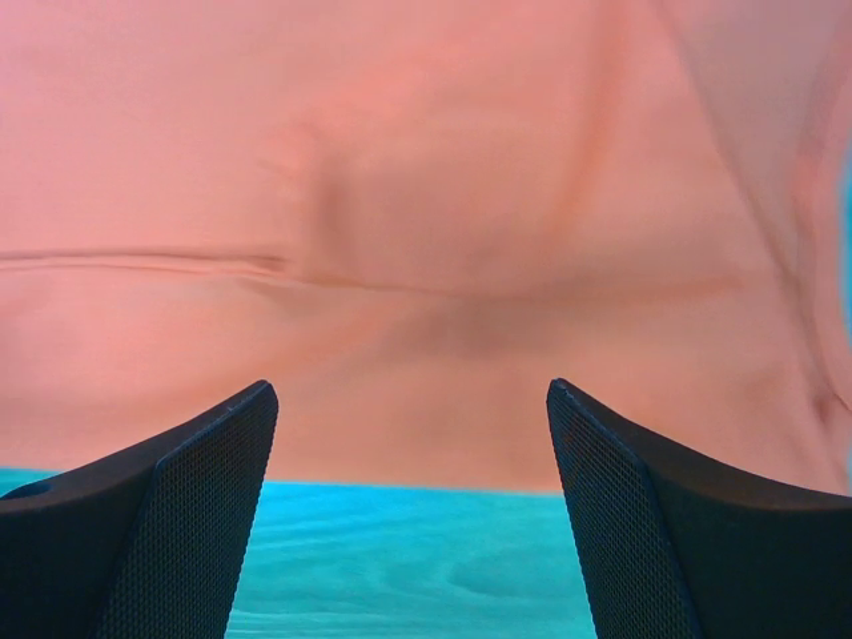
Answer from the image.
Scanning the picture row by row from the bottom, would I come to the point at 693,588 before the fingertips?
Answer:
Yes.
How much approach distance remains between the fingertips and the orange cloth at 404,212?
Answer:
Estimated 0.091 m.
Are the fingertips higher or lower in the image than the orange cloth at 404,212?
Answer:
The fingertips are lower in the image.
